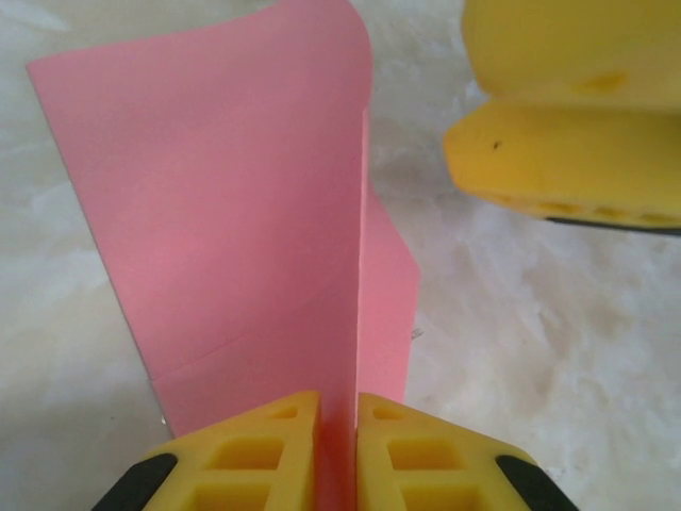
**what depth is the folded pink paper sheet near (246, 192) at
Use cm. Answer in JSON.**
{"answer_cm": 13.1}

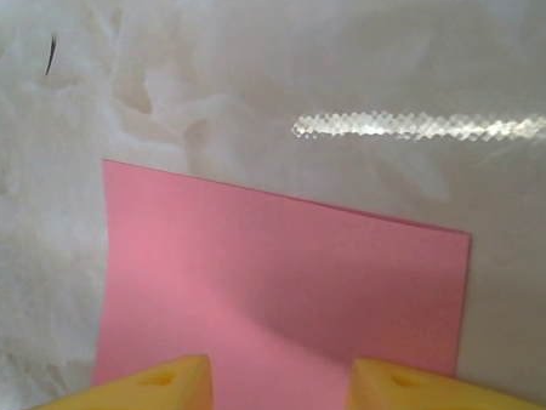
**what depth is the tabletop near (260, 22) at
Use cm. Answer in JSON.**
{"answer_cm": 8.8}

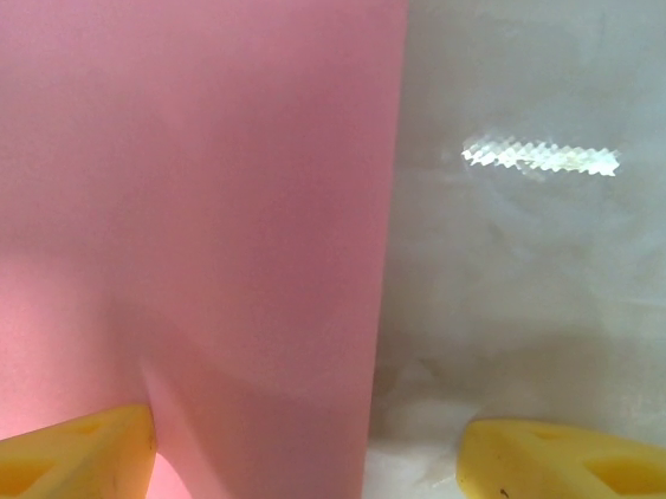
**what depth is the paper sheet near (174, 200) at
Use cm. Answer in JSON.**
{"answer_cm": 7.4}

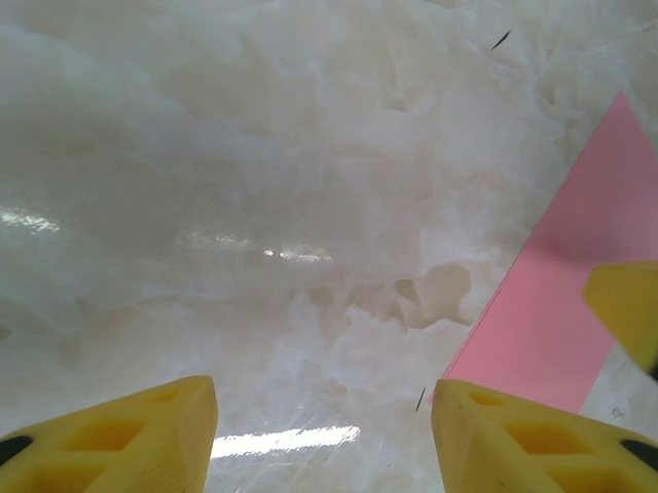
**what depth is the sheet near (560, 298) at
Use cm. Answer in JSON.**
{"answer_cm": 20.3}

